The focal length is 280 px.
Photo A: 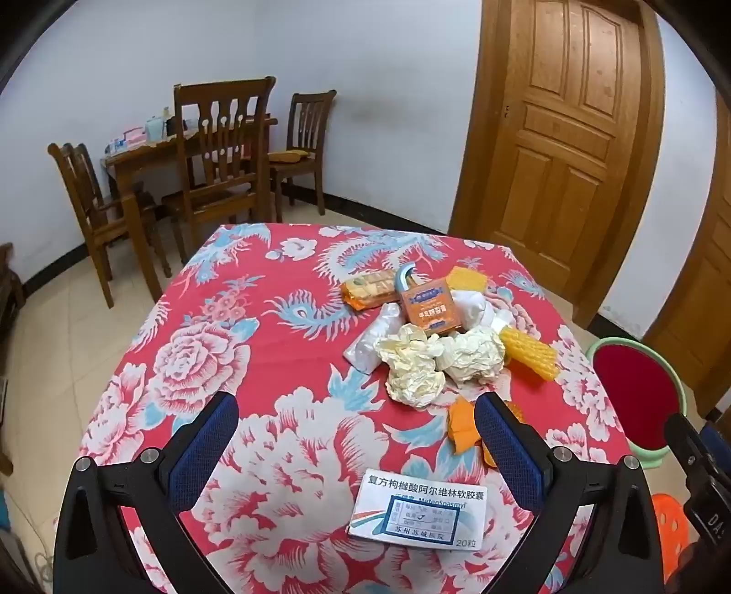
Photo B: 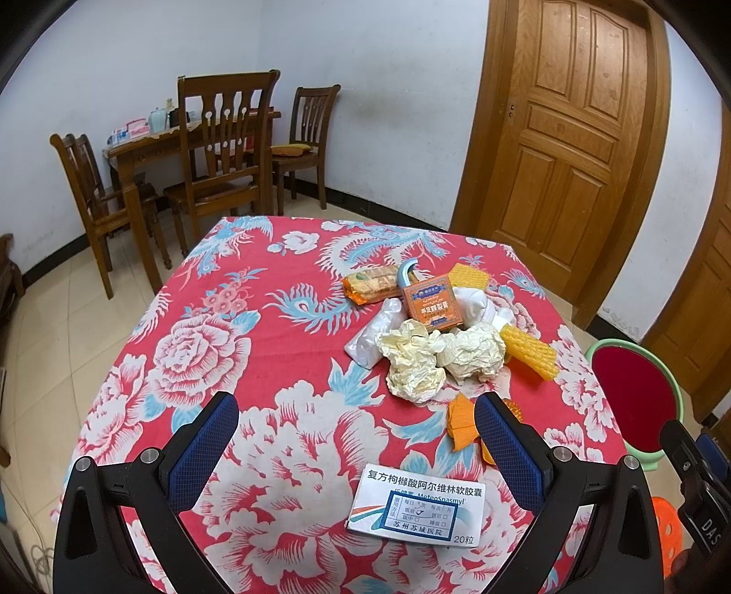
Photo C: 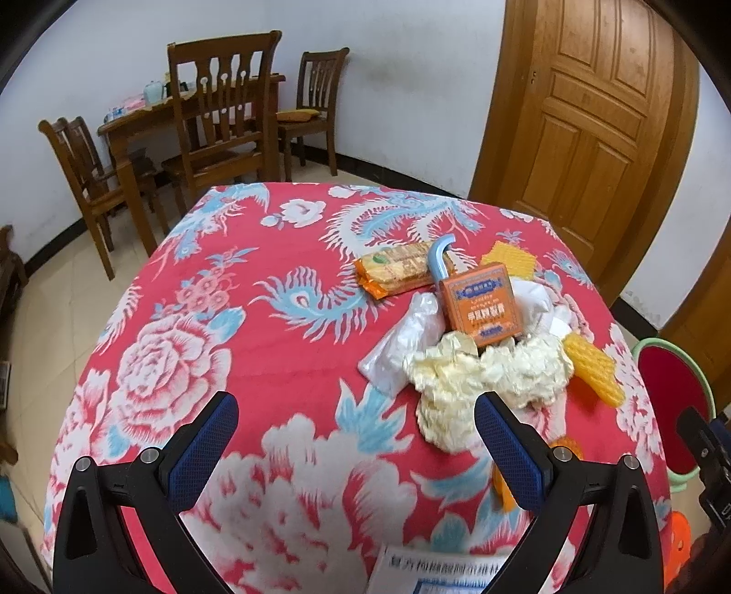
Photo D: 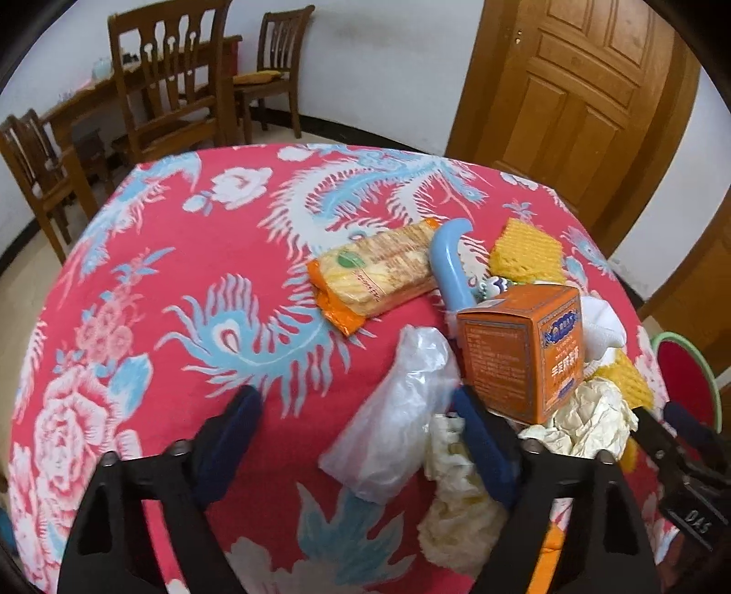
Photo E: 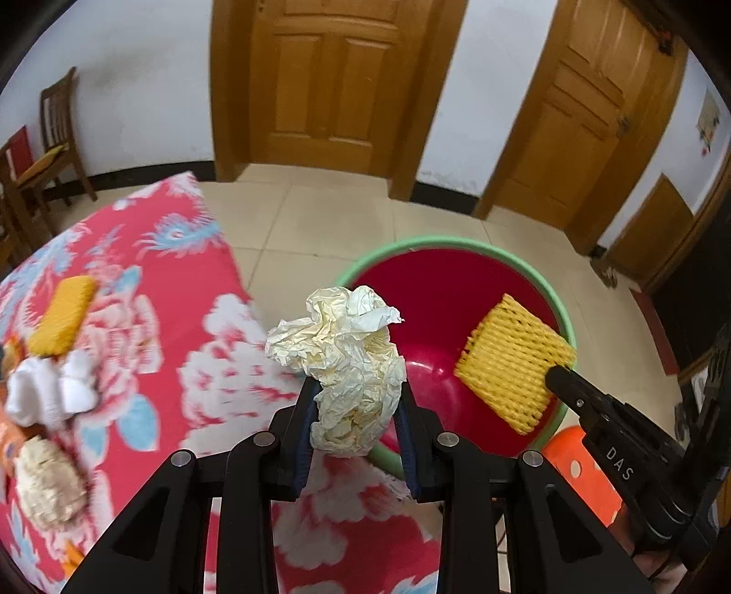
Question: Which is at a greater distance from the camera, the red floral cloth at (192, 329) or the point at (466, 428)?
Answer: point at (466, 428)

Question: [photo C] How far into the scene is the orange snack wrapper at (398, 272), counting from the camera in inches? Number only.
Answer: 9.2

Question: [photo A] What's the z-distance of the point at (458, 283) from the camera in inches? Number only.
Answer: 14.3

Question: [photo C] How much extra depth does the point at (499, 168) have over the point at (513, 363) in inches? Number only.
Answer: 42.6

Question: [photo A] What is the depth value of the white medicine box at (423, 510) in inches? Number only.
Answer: 5.8

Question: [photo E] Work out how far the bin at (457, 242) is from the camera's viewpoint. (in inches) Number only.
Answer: 11.3

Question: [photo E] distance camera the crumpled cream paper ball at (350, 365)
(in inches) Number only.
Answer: 4.3

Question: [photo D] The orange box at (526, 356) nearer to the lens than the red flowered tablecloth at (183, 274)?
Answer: yep

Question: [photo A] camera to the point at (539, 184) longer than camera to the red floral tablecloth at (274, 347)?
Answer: yep

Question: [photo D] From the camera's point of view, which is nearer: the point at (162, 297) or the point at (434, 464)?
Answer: point at (434, 464)

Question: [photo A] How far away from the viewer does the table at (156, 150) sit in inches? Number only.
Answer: 29.8

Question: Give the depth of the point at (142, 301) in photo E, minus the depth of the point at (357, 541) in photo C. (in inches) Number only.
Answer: 2.3

